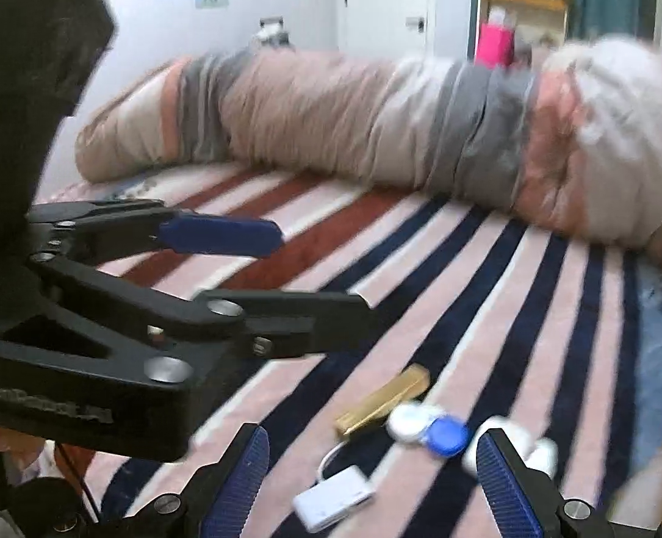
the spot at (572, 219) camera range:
49 cm
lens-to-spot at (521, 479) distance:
7 cm
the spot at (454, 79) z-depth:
54 cm
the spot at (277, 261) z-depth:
47 cm
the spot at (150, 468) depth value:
24 cm
